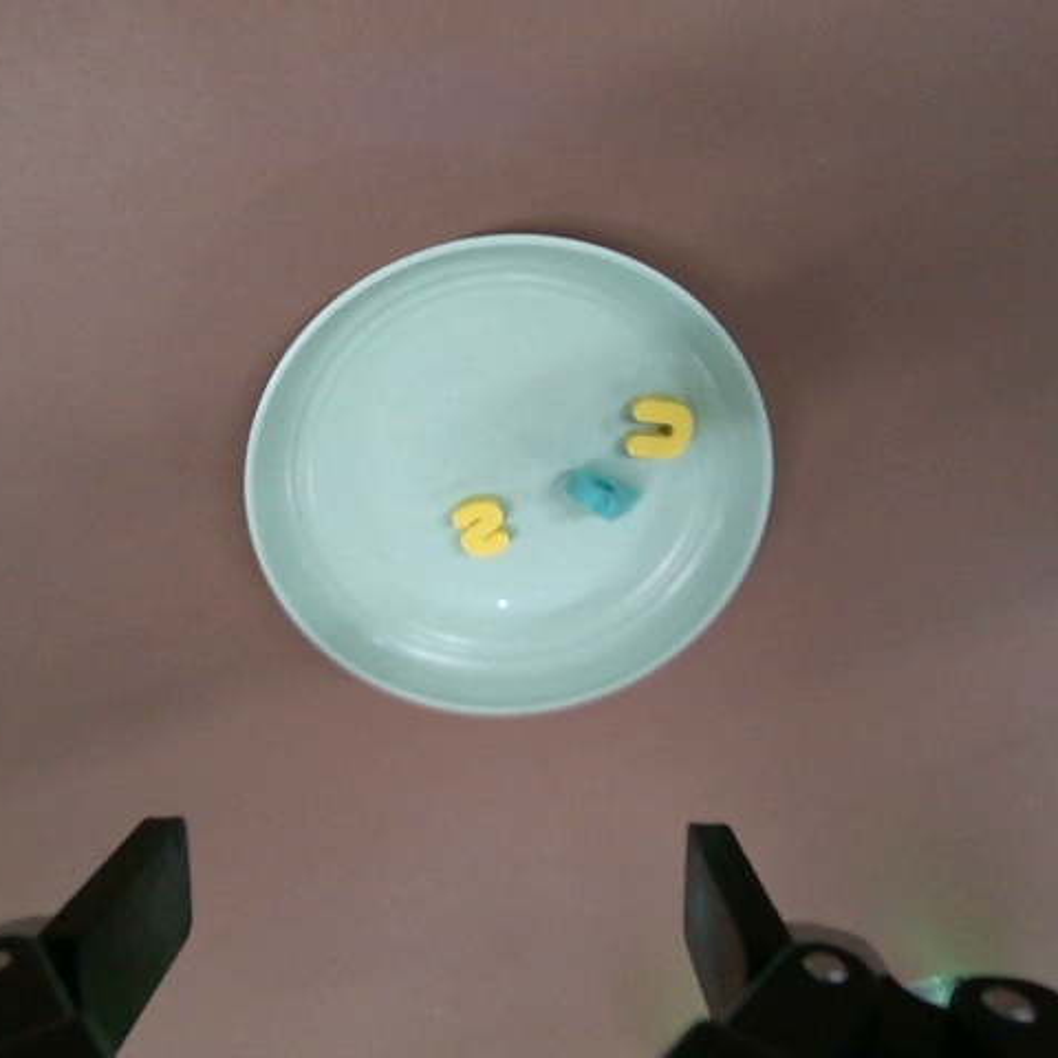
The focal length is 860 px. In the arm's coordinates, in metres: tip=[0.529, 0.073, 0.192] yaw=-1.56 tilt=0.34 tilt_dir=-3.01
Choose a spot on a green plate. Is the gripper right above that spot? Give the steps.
Green plate: pixel (389, 422)
Where the gripper would land: (446, 468)
Offset right in the image ≈ -0.021 m
Offset up in the image ≈ 0.020 m
Image right, in the arm's axes = (cos(yaw), sin(yaw)) = (cos(-1.56), sin(-1.56)) = (0.011, -1.000)
Image up, in the arm's axes = (-sin(yaw), cos(yaw)) = (1.000, 0.011)
Move = offset right * image right + offset up * image up = -0.021 * (0.011, -1.000) + 0.020 * (1.000, 0.011) = (0.020, 0.021) m
Target = tip + move = (0.529, 0.073) + (0.020, 0.021) = (0.549, 0.094) m
Distance to move = sqrt(0.020^2 + 0.021^2) = 0.029 m
Lined up (within 0.02 m)? 0.029 >= 0.02, so no
